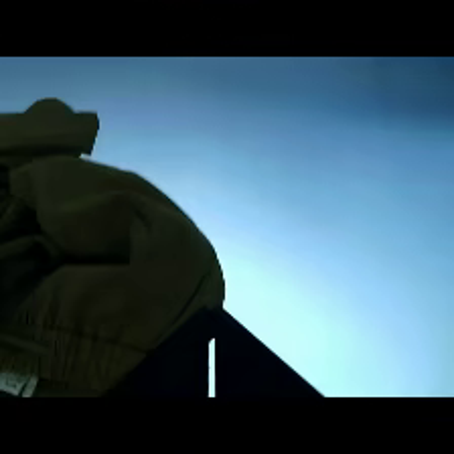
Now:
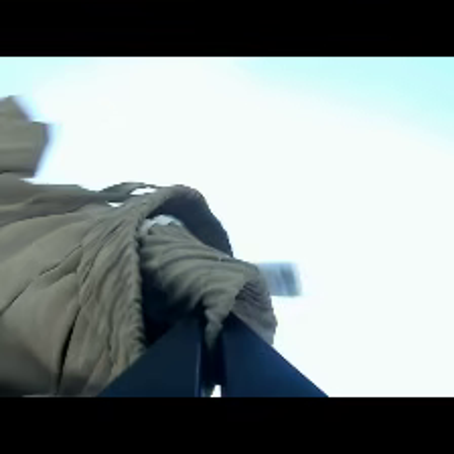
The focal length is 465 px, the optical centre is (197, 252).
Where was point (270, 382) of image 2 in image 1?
on the gripper
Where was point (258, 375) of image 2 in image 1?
on the gripper
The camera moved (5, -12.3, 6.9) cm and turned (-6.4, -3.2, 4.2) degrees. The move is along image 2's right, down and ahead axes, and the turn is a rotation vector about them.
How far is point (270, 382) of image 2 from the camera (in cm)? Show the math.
In image 1: it moves with the camera, so can't triangulate
Depth by eye ≈ 12.9 cm
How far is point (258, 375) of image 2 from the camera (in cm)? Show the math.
In image 1: it moves with the camera, so can't triangulate
Depth by eye ≈ 13.2 cm
